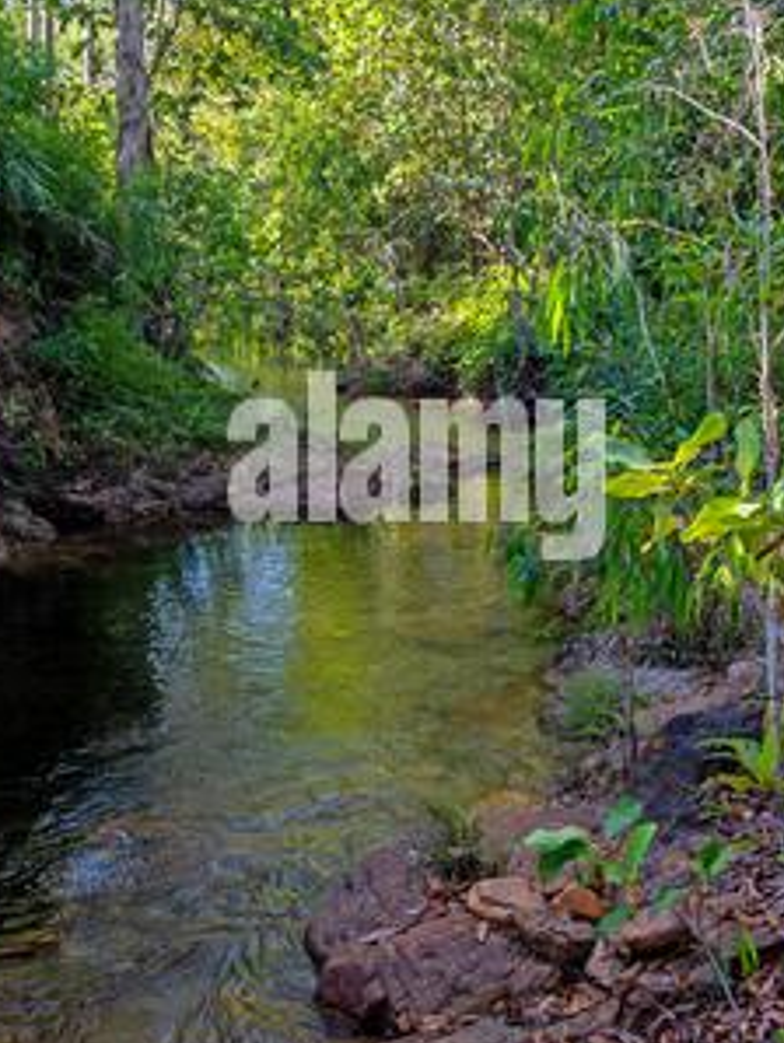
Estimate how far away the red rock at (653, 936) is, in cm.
311.7
